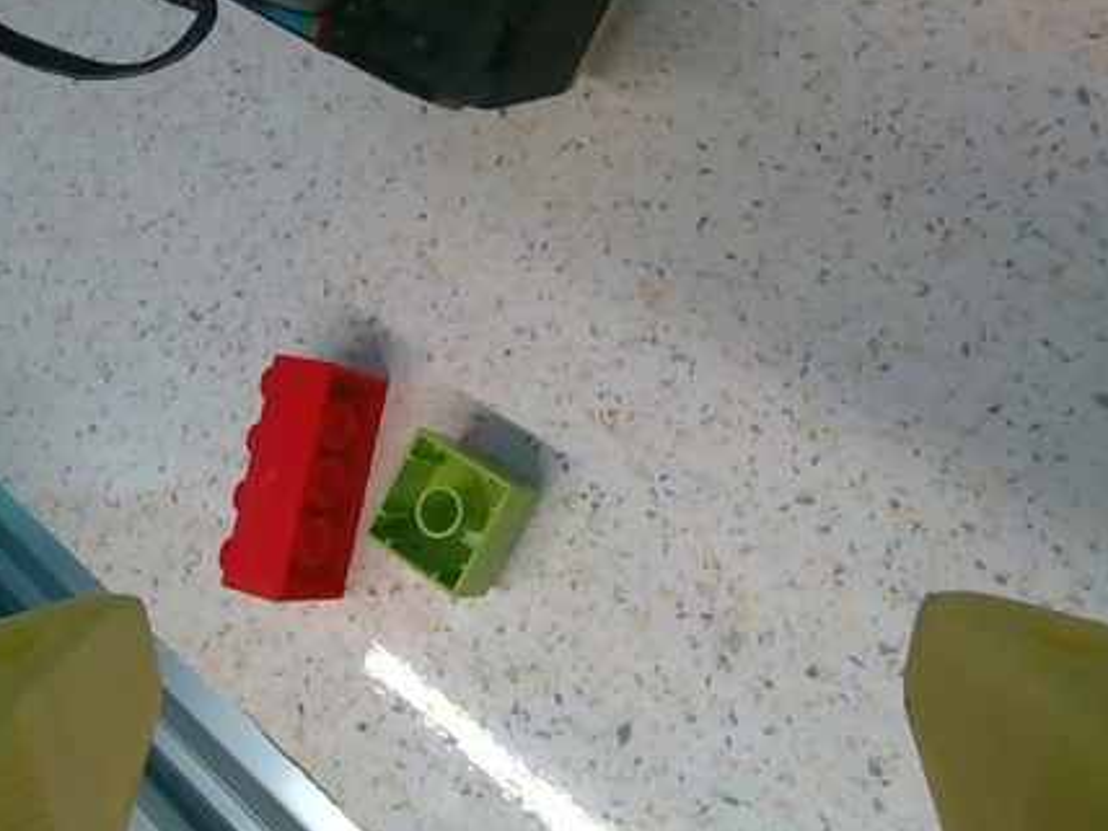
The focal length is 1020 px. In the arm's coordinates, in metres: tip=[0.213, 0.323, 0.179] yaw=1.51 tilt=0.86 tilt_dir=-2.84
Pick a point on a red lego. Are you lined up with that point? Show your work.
Red lego: pixel (304, 475)
Spot straight below the gripper: (796, 623)
Offset right in the image ≈ -0.119 m
Offset up in the image ≈ 0.038 m
Image right, in the arm's axes = (cos(yaw), sin(yaw)) = (cos(1.51), sin(1.51)) = (0.061, 0.998)
Image up, in the arm's axes = (-sin(yaw), cos(yaw)) = (-0.998, 0.061)
Move = offset right × image right + offset up × image up = -0.119 × (0.061, 0.998) + 0.038 × (-0.998, 0.061) = (-0.045, -0.116) m
New position = tip + move = (0.213, 0.323) + (-0.045, -0.116) = (0.168, 0.207) m
Length of the move = √((-0.045)² + (-0.116)²) = 0.124 m
Lined up (within 0.02 m)? 0.124 ≥ 0.02, so no
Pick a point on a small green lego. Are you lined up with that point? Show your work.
Small green lego: pixel (451, 511)
Spot straight below the gripper: (796, 623)
Offset right in the image ≈ -0.085 m
Offset up in the image ≈ 0.029 m
Image right, in the arm's axes = (cos(yaw), sin(yaw)) = (cos(1.51), sin(1.51)) = (0.061, 0.998)
Image up, in the arm's axes = (-sin(yaw), cos(yaw)) = (-0.998, 0.061)
Move = offset right × image right + offset up × image up = -0.085 × (0.061, 0.998) + 0.029 × (-0.998, 0.061) = (-0.034, -0.083) m
New position = tip + move = (0.213, 0.323) + (-0.034, -0.083) = (0.179, 0.240) m
Length of the move = √((-0.034)² + (-0.083)²) = 0.090 m
Lined up (within 0.02 m)? 0.090 ≥ 0.02, so no
